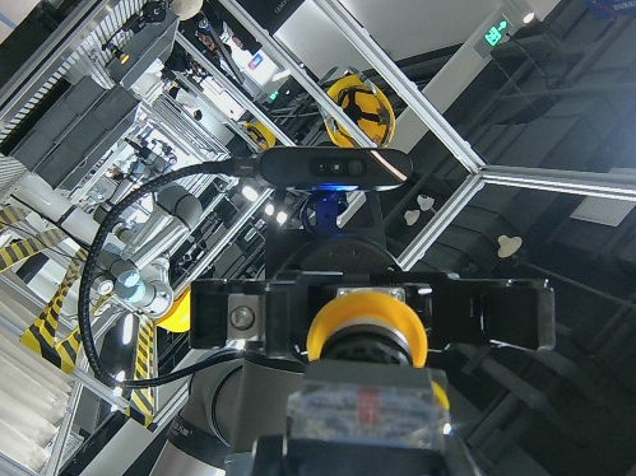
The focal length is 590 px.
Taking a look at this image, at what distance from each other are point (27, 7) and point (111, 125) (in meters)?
0.792

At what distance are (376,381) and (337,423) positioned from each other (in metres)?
0.020

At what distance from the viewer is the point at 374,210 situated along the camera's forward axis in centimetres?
34.0

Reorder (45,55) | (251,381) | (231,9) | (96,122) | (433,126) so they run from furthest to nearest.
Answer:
(96,122), (231,9), (45,55), (433,126), (251,381)

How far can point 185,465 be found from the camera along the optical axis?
1.669 feet

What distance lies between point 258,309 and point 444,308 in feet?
0.267

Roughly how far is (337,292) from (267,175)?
0.091 metres

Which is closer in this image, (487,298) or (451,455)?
(451,455)

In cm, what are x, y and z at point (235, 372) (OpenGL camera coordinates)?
(-6.8, -11.1, -48.2)

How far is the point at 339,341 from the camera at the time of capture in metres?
0.178

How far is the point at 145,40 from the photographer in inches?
82.88

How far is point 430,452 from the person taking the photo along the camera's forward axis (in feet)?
0.420

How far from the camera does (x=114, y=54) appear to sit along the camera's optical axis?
2085mm

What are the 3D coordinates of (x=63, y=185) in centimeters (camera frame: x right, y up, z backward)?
(-82.2, 17.0, -190.3)

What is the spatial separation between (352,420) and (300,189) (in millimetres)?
202

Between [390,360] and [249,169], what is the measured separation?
0.613 feet

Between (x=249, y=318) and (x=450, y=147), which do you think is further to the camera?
(x=450, y=147)

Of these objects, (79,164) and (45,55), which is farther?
(79,164)

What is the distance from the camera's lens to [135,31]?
210.3 cm

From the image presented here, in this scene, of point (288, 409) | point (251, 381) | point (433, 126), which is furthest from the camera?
point (433, 126)

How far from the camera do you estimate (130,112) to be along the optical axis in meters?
1.875

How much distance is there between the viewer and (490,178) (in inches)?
52.08

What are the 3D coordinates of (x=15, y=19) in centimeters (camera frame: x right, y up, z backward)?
(-55.4, 40.1, -108.8)
